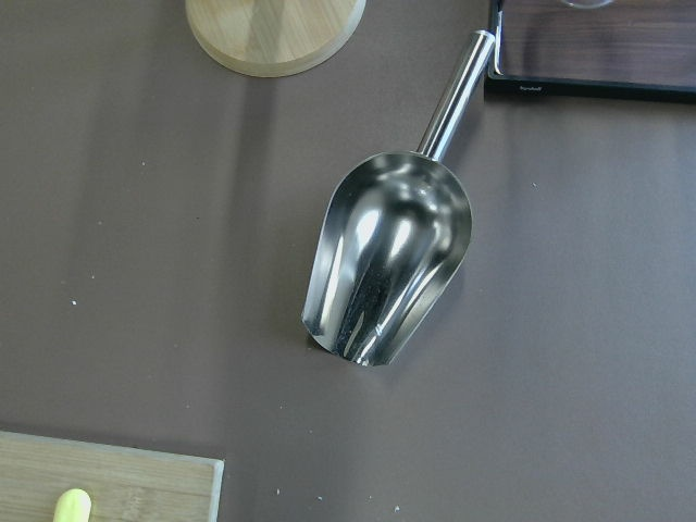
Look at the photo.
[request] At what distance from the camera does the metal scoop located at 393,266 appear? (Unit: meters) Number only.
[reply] 0.34
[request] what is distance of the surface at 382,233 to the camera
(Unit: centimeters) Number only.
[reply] 35
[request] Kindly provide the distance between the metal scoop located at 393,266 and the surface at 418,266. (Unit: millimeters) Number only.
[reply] 17
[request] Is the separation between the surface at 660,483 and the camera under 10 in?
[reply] nope
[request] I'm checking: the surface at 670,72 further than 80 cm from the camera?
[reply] nope
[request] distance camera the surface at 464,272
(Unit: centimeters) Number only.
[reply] 36
